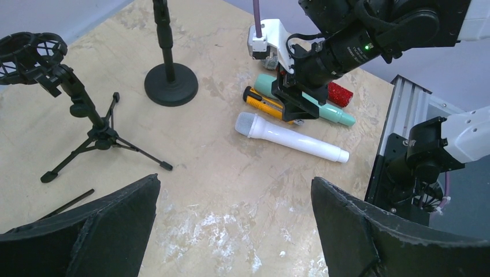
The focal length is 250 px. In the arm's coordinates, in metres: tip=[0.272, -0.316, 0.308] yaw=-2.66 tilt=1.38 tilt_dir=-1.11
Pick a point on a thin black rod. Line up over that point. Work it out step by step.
Thin black rod: pixel (65, 203)
Where the gripper would land: (218, 248)
Error right in the picture ≈ -0.247 m
Error up in the picture ≈ 0.058 m
Picture right, in the arm's axes = (cos(yaw), sin(yaw)) = (cos(-2.66), sin(-2.66)) = (-0.886, -0.463)
Picture up, in the arm's axes = (-sin(yaw), cos(yaw)) = (0.463, -0.886)
Move = error right · picture right + error up · picture up = -0.247 · (-0.886, -0.463) + 0.058 · (0.463, -0.886) = (0.246, 0.063) m
Target = tip + move = (0.272, -0.316) + (0.246, 0.063) = (0.518, -0.253) m
Distance to move = √(0.246² + 0.063²) = 0.254 m
Lined up to begin with (within 0.02 m)? 0.254 ≥ 0.02, so no
